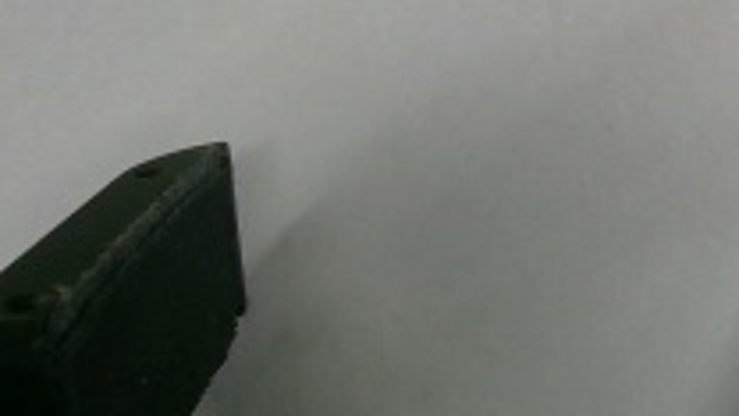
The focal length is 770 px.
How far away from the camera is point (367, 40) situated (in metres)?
0.12

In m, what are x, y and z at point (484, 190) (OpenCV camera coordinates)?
(0.017, -0.003, 0.113)

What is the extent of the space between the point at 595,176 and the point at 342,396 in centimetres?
4.7

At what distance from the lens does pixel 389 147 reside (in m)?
0.12

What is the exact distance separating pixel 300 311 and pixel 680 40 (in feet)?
0.23

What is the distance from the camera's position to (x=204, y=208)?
0.09 m

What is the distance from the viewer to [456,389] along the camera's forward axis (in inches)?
4.08

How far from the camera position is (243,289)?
0.368 feet

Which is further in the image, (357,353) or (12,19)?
(12,19)

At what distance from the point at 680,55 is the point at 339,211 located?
2.30 inches

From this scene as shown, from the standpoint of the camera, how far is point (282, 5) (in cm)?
12.9

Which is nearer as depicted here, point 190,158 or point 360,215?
point 190,158

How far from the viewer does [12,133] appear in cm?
12.8

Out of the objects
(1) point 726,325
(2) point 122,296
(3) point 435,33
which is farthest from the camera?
(3) point 435,33

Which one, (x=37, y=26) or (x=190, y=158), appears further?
(x=37, y=26)

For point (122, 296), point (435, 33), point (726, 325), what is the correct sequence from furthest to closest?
point (435, 33), point (726, 325), point (122, 296)

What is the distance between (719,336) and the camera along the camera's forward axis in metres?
0.10

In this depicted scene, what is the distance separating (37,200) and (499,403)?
0.07m

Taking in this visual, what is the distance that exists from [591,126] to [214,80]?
5.9cm

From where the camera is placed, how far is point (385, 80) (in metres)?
0.12

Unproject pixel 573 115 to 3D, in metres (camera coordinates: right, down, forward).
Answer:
(0.031, -0.014, 0.114)

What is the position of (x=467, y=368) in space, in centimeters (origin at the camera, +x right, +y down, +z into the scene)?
(1.3, 2.1, 10.4)
